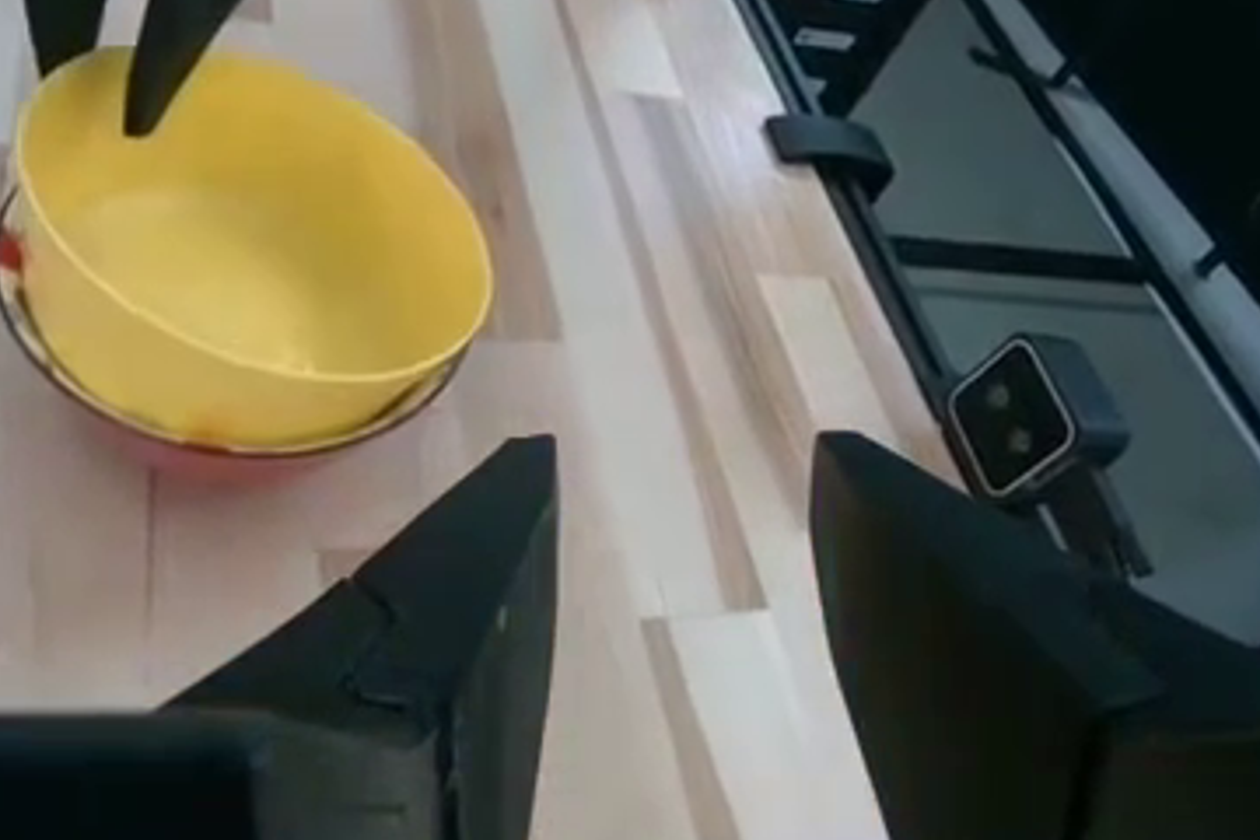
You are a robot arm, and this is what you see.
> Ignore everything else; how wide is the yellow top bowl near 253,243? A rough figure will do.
11 cm or so.
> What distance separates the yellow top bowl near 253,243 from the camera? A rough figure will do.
Depth: 33 cm.
